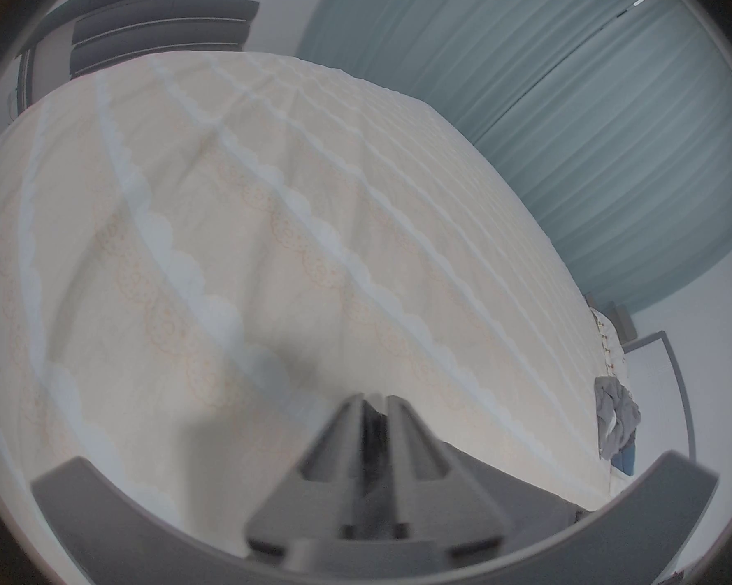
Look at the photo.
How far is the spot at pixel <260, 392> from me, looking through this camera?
Approx. 8.1 centimetres.
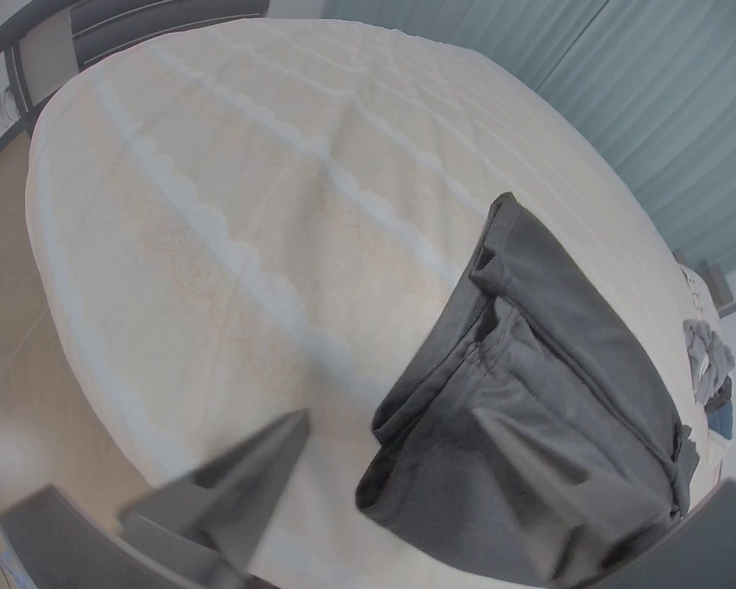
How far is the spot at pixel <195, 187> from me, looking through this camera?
Approx. 11.0 centimetres.
